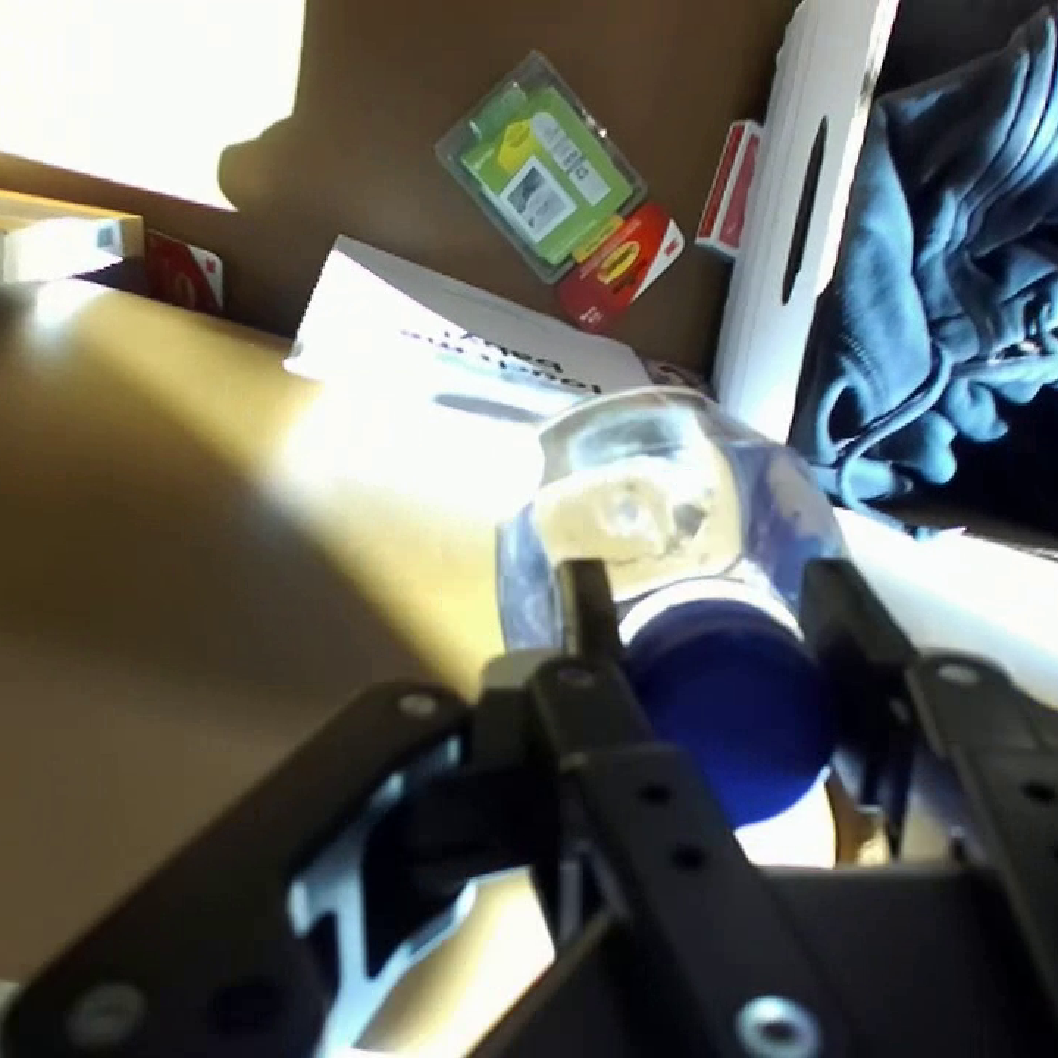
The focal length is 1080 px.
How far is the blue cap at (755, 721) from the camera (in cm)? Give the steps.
Actual span: about 3.2 cm
Opposite edges: (665, 611), (810, 788)
Apparent span = sqrt((810 - 665)^2 + (788 - 611)^2) = 229 px
Distance from the camera = focal length * actual span / apparent span = 1080 * 3.2 / 229 = 15.1 cm
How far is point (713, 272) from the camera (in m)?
0.803
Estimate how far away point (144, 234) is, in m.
0.748
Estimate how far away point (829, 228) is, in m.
0.554
